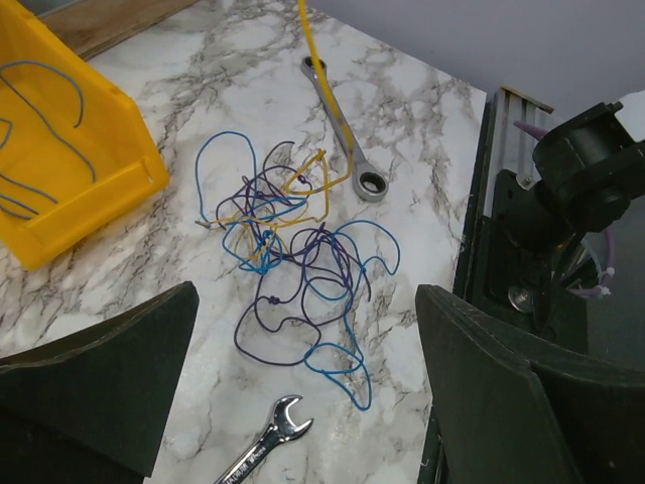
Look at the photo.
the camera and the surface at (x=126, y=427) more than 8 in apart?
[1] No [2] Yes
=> [1]
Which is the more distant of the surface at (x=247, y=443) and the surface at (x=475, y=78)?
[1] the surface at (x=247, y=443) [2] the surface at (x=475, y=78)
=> [2]
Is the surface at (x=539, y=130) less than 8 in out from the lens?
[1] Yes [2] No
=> [2]
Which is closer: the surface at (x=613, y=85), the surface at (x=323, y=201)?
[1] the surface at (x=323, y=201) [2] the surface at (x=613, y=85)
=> [1]
